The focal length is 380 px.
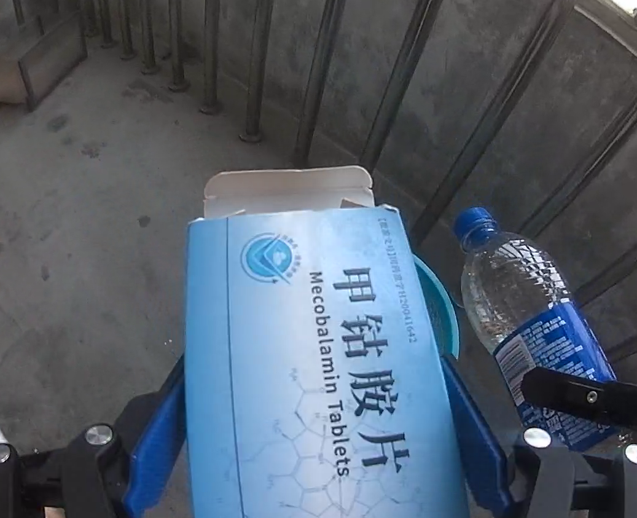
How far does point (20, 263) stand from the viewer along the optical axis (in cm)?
55.7

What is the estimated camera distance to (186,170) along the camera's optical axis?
0.730m

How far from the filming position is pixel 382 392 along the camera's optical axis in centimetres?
9.2

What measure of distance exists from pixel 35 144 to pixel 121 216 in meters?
0.377

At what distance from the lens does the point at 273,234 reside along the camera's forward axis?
0.116 meters

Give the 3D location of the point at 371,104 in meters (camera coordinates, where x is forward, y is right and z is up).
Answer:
(0.699, 0.106, 0.306)

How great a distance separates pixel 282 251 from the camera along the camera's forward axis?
0.112 meters

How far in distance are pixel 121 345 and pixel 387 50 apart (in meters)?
0.678

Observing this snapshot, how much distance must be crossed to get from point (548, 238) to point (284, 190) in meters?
0.645

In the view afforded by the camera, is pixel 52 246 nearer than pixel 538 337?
No

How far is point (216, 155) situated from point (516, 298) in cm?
70.9

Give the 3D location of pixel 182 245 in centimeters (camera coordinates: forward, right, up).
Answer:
(64.4, -24.3, 2.5)

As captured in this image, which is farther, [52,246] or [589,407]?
[52,246]

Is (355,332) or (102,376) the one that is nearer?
(355,332)

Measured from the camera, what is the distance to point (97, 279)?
58.0cm

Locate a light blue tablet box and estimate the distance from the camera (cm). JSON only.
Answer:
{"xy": [319, 407], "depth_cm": 8.8}

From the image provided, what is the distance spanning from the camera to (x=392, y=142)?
72.8 centimetres

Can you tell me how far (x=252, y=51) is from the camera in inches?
24.44

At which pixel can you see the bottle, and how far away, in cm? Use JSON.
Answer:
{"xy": [527, 321], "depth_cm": 17.4}
